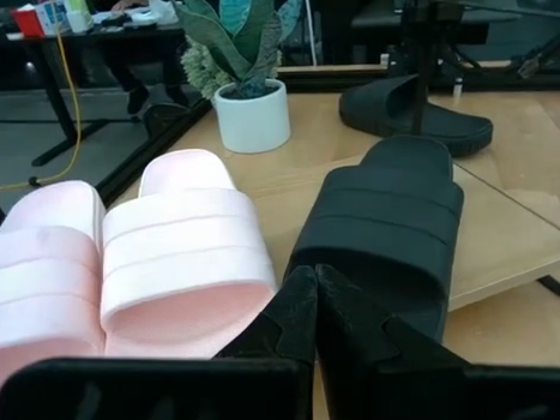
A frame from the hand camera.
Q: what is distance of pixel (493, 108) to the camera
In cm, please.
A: approx. 58.0 cm
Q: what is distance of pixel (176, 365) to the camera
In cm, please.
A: approx. 3.5 cm
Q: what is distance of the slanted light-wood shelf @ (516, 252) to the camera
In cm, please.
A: approx. 26.6 cm
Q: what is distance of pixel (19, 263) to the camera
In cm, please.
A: approx. 21.3 cm
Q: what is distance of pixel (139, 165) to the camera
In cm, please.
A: approx. 51.6 cm
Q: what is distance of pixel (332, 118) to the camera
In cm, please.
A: approx. 61.2 cm
